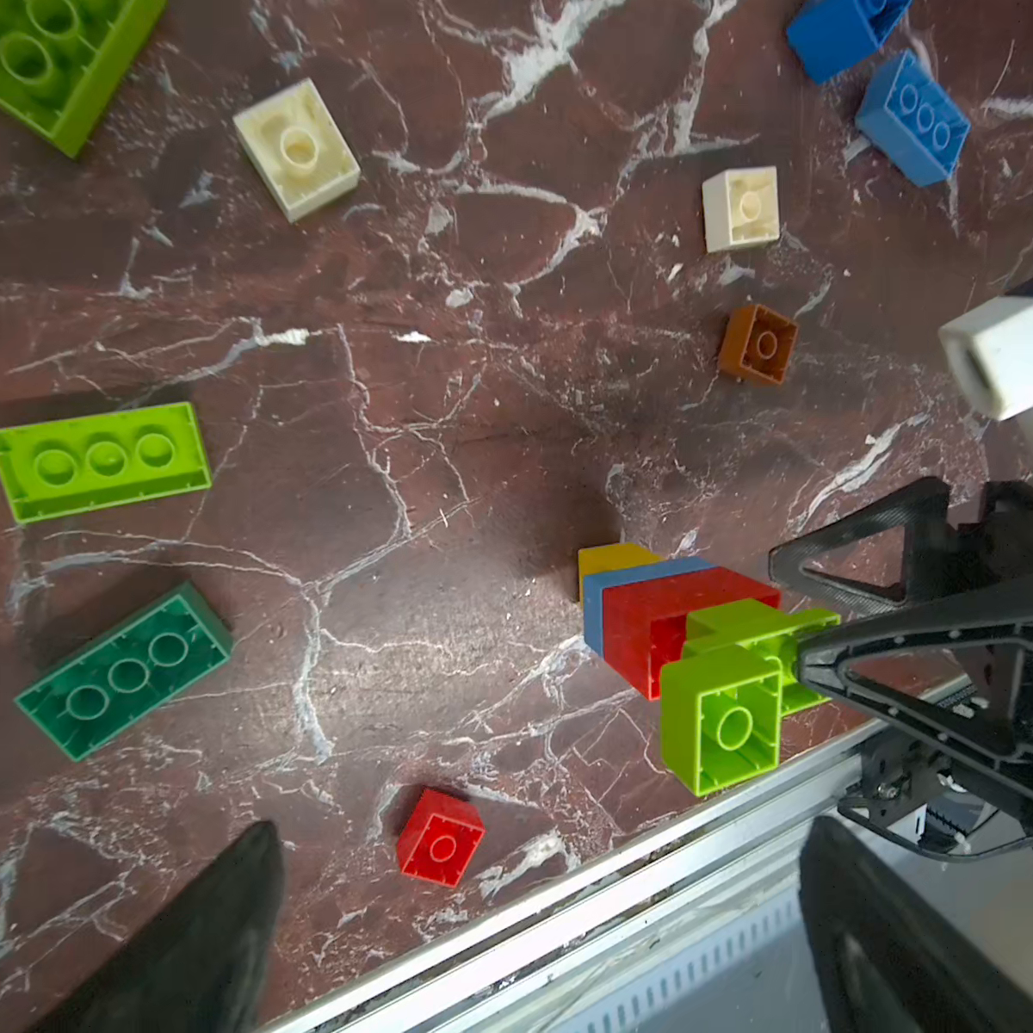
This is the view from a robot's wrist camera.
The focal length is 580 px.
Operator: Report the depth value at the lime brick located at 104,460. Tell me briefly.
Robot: Estimated at 21.9 centimetres.
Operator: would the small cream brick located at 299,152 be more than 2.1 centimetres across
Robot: Yes
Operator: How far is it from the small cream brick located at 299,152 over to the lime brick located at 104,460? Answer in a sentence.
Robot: The distance is about 13.1 centimetres.
